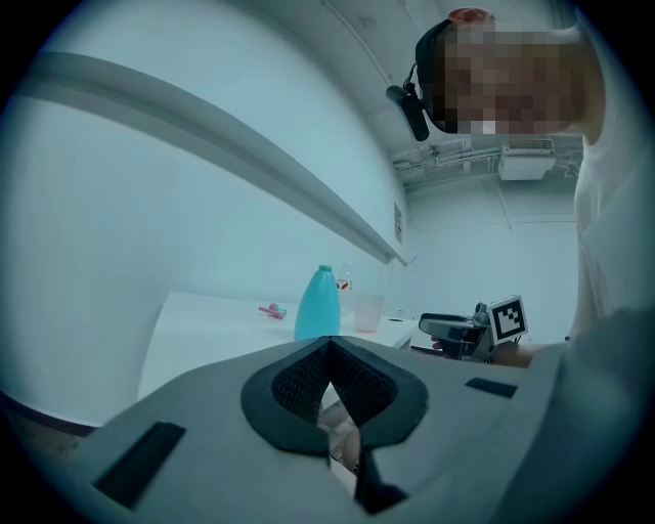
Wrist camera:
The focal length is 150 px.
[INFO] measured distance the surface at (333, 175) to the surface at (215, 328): 1047 mm
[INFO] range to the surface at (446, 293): 2039 mm
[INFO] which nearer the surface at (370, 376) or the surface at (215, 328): the surface at (370, 376)
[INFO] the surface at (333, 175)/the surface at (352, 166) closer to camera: the surface at (333, 175)
